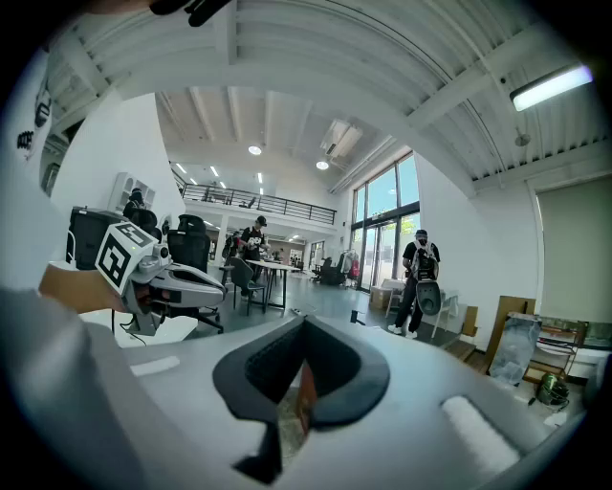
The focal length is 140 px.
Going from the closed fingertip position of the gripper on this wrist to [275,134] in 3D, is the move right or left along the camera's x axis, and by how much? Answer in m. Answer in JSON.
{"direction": "left", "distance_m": 1.289}

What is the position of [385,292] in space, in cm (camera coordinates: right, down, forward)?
(179.3, 106.1, 296.0)

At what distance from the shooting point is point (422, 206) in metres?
2.711

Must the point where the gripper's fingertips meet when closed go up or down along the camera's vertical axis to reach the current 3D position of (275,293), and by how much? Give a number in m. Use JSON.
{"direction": "down", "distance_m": 1.074}

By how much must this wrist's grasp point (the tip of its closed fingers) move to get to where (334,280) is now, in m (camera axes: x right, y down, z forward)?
(1.079, 1.326, 5.399)

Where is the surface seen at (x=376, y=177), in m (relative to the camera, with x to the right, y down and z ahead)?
(2.634, -2.585, 4.877)

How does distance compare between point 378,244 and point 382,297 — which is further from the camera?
point 378,244

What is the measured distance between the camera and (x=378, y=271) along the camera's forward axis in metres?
4.354

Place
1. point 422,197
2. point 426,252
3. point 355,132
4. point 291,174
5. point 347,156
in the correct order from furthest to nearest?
1. point 291,174
2. point 347,156
3. point 355,132
4. point 422,197
5. point 426,252

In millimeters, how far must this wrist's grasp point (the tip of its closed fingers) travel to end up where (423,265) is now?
2129

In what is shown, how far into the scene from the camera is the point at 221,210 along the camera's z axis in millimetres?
5527

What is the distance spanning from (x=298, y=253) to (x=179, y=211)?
16.337 ft

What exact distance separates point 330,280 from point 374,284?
1733 millimetres

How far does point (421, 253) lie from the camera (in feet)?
5.264

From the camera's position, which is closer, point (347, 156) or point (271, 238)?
point (347, 156)

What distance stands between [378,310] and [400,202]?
3.097m

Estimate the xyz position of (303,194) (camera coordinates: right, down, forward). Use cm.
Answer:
(-15.2, -243.3, 667.6)

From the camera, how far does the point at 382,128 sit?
1134mm

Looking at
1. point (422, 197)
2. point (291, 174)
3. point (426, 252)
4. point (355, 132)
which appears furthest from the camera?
point (291, 174)

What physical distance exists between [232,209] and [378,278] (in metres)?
6.145

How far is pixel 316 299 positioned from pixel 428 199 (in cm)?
345.8

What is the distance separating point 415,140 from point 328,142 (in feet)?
13.557

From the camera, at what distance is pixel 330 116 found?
3.830 metres

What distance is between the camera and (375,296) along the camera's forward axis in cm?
318.2

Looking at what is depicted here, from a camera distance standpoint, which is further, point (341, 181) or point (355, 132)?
point (341, 181)

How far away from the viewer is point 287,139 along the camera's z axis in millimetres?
5333

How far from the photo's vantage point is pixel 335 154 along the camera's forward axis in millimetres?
5012
